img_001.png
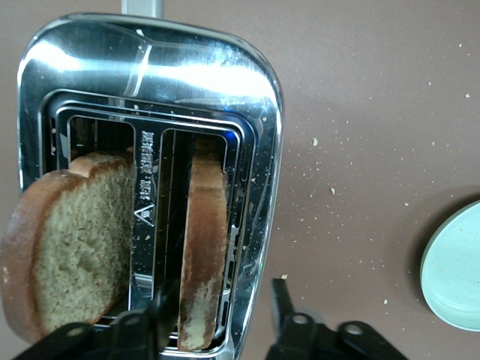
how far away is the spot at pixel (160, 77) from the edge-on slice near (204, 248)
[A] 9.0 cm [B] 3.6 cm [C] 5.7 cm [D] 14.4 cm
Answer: [A]
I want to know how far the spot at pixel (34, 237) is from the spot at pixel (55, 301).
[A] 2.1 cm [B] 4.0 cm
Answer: [B]
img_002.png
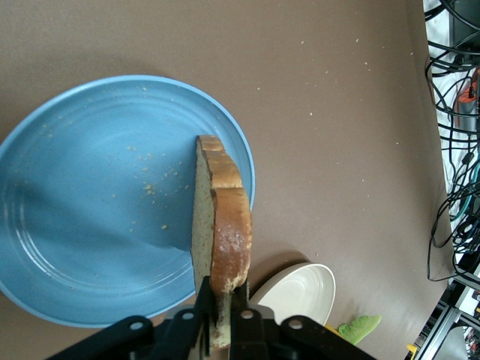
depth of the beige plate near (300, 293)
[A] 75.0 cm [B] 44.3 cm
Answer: [B]
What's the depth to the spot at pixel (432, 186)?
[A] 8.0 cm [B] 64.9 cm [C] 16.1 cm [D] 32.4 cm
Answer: [B]
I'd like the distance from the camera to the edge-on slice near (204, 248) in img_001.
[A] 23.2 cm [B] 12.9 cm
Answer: [B]
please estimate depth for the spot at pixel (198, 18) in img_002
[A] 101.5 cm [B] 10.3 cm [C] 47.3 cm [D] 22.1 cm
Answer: [D]
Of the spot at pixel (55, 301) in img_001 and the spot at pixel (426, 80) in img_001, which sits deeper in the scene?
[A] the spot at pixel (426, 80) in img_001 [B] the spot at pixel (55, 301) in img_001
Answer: [A]
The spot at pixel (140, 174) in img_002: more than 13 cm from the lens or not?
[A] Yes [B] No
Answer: [A]
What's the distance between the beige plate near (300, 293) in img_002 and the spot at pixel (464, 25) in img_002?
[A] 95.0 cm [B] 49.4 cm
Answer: [B]
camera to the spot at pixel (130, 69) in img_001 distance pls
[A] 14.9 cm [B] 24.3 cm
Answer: [A]
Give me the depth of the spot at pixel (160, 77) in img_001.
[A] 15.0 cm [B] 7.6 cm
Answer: [A]
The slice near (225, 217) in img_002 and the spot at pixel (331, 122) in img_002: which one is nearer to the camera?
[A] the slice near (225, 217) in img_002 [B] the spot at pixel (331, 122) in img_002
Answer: [A]
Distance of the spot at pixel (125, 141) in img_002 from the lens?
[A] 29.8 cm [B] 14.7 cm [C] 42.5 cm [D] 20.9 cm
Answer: [D]
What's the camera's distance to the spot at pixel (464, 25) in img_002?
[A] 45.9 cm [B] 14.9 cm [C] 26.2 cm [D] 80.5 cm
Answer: [A]
